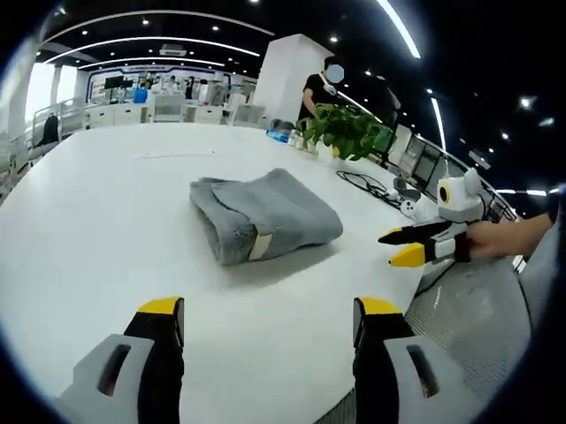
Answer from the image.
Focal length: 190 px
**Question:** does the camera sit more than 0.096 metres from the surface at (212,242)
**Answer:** yep

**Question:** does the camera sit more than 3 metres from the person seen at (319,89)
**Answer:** nope

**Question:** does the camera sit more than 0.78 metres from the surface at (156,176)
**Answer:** nope

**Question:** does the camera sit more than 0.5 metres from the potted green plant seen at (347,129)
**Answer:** yep

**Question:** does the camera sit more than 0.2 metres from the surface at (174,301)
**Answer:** nope

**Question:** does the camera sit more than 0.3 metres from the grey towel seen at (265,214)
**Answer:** nope

